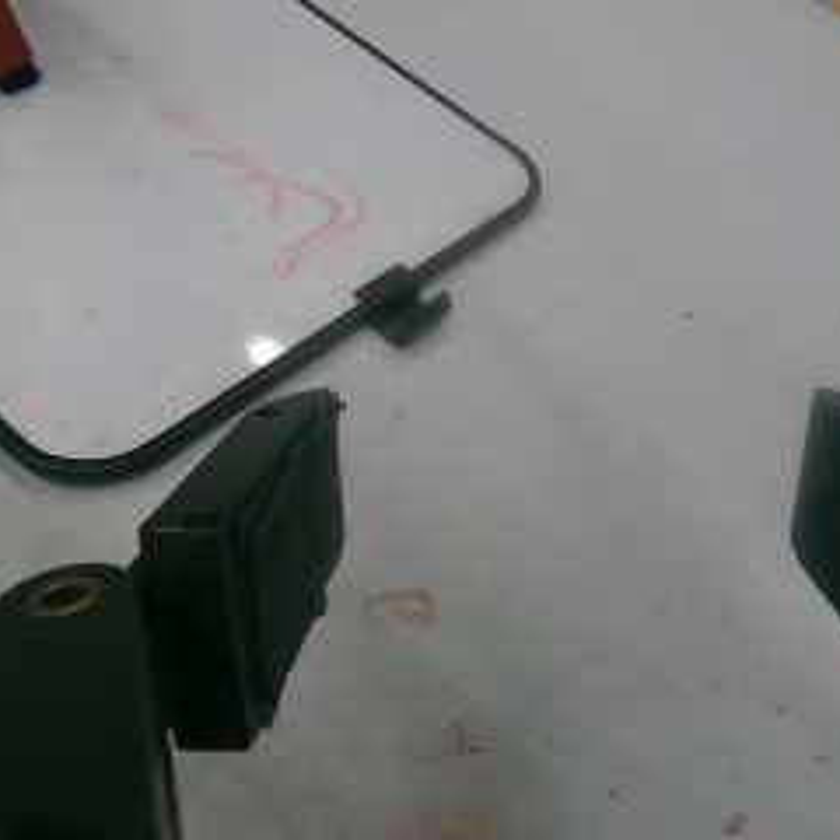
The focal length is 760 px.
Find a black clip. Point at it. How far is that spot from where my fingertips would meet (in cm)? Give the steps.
Where the fingertips would meet: pixel (569, 478), depth ~ 11.2 cm
Black clip: pixel (404, 316), depth ~ 18.6 cm
Ahead = object depth - fingertip depth = 18.6 - 11.2 = 7.4 cm
Right of the fingertips ~ -3.4 cm
Down from the fingertips ~ -3.4 cm
Straight-line distance = sqrt(ahead**2 + right**2 + down**2) = sqrt(7.4**2 + (-3.4)**2 + (-3.4)**2) = 8.8 cm
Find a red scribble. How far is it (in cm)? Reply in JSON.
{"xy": [393, 607], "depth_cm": 15.0}
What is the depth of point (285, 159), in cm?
20.9
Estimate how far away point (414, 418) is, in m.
0.175
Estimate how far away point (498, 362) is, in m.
0.190
